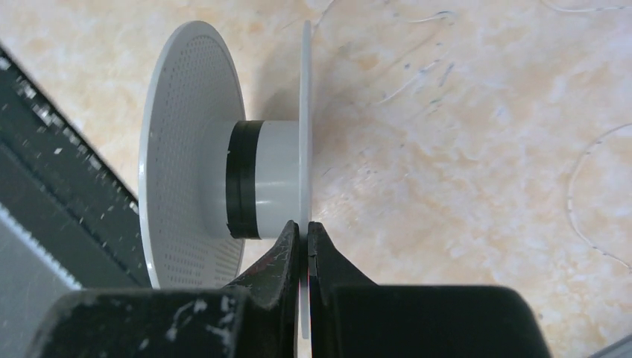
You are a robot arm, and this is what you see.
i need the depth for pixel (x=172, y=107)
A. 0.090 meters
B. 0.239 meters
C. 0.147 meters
C.
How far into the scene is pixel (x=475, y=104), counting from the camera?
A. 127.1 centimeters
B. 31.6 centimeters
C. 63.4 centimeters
B.
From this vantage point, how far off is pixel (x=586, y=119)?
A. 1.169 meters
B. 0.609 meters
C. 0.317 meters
C.
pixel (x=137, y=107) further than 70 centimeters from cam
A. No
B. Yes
A.
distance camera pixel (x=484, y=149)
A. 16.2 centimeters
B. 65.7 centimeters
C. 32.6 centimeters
C.
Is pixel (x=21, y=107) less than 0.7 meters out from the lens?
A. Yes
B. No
A.
